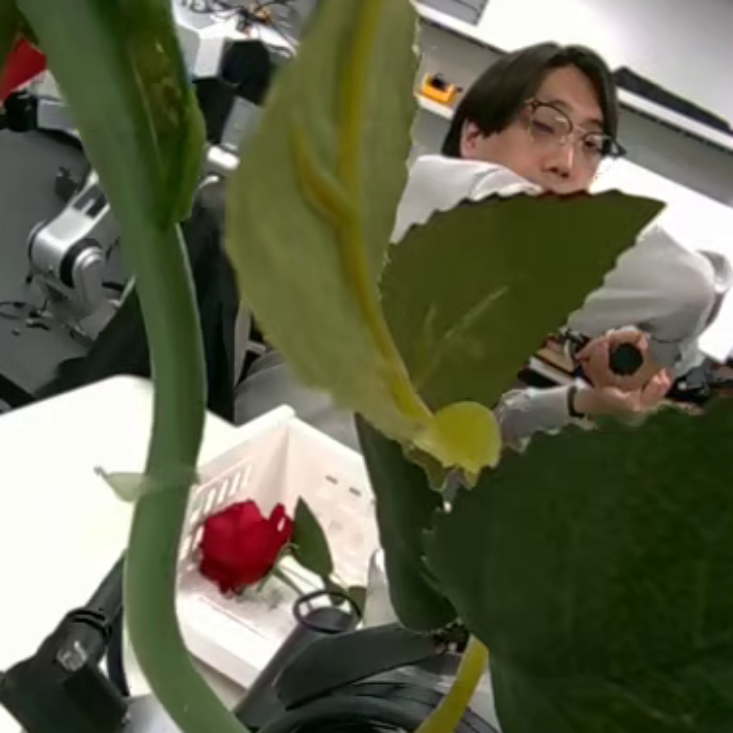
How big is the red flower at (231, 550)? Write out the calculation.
True span ≈ 8.8 cm
Edge pixels: (206, 576), (279, 504)
Span in pixels = √((279 - 206)² + (576 - 504)²) = 103 px
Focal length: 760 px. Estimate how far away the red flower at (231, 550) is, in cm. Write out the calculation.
Depth = focal length · true span / span in pixels = 760 · 8.8 / 103 = 64.9 cm
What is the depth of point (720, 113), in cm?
479.6
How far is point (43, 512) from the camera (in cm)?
66.3
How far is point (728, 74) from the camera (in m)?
4.720
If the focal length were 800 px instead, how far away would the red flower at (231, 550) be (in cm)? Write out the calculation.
Depth = focal length · true span / span in pixels = 800 · 8.8 / 103 = 68.3 cm
